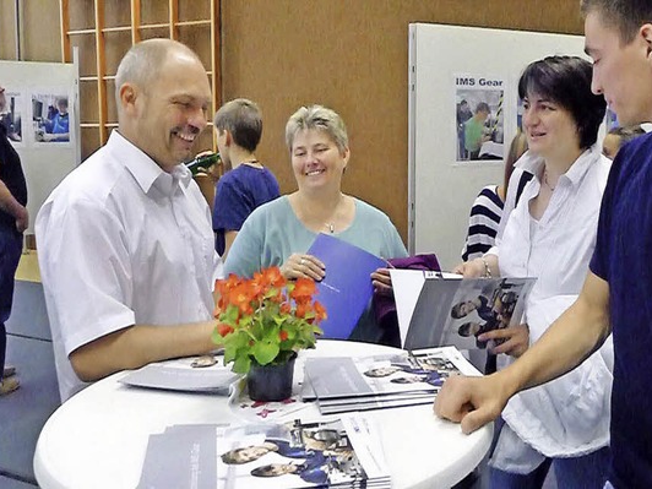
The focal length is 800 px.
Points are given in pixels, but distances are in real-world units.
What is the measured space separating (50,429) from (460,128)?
349 centimetres

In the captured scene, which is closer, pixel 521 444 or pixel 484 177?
pixel 521 444

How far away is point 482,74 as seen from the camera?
4548 mm

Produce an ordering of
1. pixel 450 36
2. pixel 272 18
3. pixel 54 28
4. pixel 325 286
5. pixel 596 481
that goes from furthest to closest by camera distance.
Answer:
pixel 54 28 > pixel 272 18 > pixel 450 36 > pixel 325 286 > pixel 596 481

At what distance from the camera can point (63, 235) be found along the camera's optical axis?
160 centimetres

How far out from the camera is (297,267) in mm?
2233

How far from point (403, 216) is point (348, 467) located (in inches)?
177

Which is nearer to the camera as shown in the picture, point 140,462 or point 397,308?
point 140,462

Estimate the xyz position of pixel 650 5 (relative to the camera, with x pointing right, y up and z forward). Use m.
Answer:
(0.44, 0.33, 1.11)

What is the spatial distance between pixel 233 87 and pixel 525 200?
4139 mm

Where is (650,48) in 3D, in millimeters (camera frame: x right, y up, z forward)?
(448, 271, 1120)

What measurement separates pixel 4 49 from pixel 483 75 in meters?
5.12

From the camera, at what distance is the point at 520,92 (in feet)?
7.03

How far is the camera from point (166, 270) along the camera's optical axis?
178 centimetres

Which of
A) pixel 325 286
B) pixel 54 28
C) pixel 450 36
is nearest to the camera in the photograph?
pixel 325 286

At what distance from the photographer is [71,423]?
134cm

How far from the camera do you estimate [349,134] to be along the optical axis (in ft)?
18.3

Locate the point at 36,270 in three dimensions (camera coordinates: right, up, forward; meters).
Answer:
(-2.64, -0.23, 7.23)

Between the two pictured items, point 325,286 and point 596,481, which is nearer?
point 596,481

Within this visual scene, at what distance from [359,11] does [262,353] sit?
14.8 ft

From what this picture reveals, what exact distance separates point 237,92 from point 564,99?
425cm

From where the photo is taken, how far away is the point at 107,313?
61.6 inches

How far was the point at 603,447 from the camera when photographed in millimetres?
1734
